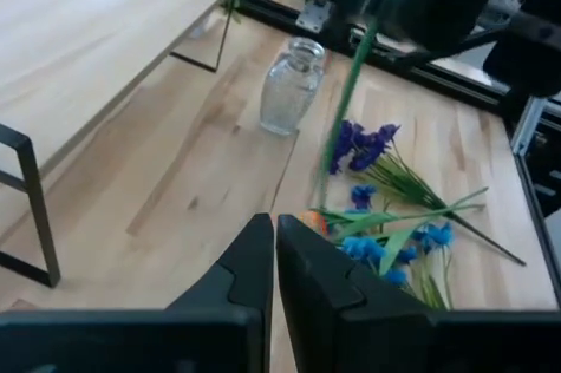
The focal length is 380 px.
Question: In a left-right flipped copy of this image, is the green leaf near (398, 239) to the left or right of the gripper?
A) right B) left
Answer: B) left

Question: Suppose the vase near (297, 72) were carried across to the other side of the gripper. Would the gripper then be to the left of it, as the camera sees it?
A) no B) yes
Answer: A) no

Question: In the camera view, is neither 'the gripper is right of the green leaf' nor 'the green leaf is left of the gripper' false?
A) yes B) no
Answer: B) no

